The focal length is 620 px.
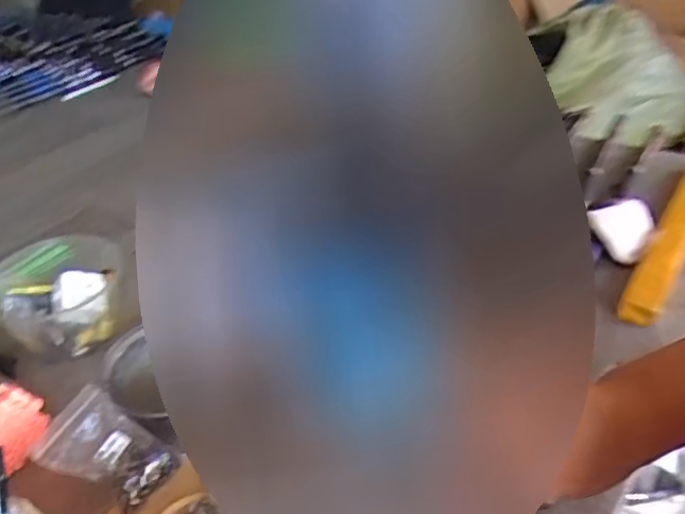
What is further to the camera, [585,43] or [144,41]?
[585,43]

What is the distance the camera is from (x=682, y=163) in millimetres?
975

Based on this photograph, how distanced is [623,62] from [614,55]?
66 millimetres

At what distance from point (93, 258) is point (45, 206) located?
19.7 centimetres

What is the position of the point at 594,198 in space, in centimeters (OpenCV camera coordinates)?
(35.6, -8.4, 93.7)

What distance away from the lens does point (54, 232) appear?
39.85 inches

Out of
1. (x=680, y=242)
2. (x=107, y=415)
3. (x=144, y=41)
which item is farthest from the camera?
(x=144, y=41)

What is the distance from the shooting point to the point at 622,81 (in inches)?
102.90

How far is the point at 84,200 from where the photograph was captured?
985 mm

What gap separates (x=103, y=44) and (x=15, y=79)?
34.7 centimetres

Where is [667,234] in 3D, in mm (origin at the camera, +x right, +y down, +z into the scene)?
(406, -29, 835)

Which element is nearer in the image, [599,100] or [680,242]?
[680,242]

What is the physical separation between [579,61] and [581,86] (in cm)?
9.8

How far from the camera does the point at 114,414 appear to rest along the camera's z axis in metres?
0.583

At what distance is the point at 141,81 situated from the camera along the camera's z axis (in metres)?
1.448

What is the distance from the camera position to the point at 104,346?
73.5cm

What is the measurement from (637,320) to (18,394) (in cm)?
66.1

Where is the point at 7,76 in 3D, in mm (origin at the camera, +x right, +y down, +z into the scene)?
(-928, -500, 1652)

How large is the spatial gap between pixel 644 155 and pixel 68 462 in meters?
0.895

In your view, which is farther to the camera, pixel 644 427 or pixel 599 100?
pixel 599 100

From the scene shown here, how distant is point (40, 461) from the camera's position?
1.760 feet

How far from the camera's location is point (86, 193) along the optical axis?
980 millimetres

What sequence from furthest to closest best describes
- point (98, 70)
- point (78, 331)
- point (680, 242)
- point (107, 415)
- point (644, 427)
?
1. point (98, 70)
2. point (680, 242)
3. point (78, 331)
4. point (107, 415)
5. point (644, 427)
